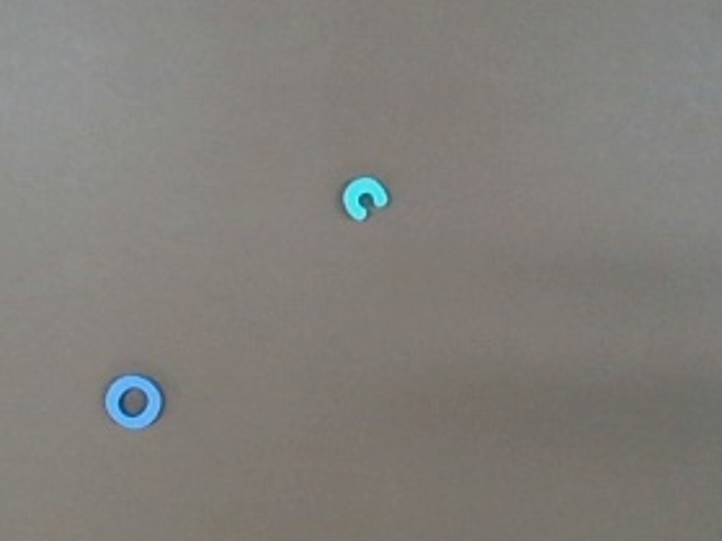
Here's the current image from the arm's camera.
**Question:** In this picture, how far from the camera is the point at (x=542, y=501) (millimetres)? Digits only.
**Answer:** 625

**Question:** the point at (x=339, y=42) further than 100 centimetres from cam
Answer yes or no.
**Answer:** No.

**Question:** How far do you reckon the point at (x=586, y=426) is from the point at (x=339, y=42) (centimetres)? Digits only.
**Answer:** 27.7

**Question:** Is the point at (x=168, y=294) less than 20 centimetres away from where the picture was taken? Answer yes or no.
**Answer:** No.

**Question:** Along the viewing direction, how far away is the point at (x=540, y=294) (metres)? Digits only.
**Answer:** 0.610

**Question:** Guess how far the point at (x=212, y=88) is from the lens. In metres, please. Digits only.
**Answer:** 0.582

